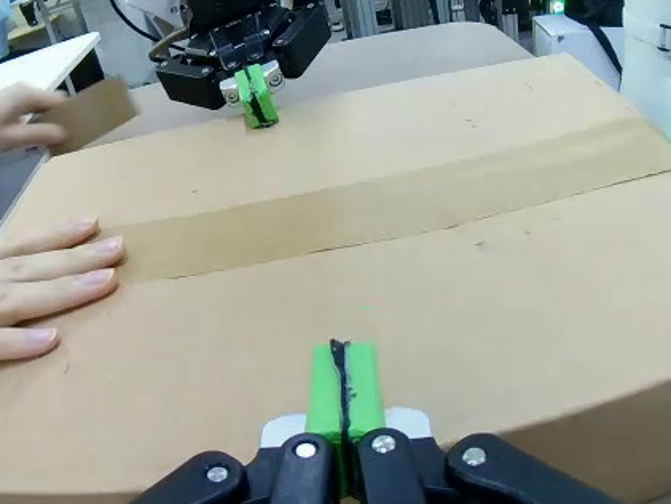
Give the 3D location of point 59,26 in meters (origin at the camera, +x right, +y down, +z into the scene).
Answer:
(-1.983, -1.612, 3.605)

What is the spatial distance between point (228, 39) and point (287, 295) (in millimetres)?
246

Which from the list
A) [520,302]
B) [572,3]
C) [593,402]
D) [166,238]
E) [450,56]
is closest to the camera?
[593,402]

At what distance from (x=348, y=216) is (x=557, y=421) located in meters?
0.128

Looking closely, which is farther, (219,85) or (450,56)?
(450,56)

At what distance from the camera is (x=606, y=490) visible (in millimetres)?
185

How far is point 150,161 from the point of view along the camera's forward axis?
0.317m

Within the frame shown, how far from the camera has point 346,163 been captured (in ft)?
0.913

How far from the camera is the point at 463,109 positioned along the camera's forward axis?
30.4 centimetres

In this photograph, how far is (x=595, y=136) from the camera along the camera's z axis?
259mm

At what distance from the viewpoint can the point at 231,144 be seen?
0.317m

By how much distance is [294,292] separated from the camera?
0.196m

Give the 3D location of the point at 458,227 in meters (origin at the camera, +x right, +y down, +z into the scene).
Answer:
(0.049, -0.009, 0.226)

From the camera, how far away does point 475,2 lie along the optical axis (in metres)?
2.171

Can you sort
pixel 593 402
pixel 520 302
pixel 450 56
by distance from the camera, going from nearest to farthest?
pixel 593 402 → pixel 520 302 → pixel 450 56

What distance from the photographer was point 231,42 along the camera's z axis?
369mm

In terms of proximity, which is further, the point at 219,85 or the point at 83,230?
the point at 219,85

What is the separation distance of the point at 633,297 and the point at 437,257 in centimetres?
6.9

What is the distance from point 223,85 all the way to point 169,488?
0.948 ft

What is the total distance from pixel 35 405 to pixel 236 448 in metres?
0.075

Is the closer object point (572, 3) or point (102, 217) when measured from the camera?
point (102, 217)

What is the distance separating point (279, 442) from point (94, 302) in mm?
149

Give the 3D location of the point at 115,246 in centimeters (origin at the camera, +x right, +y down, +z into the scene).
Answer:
(-9.8, -0.2, 24.6)
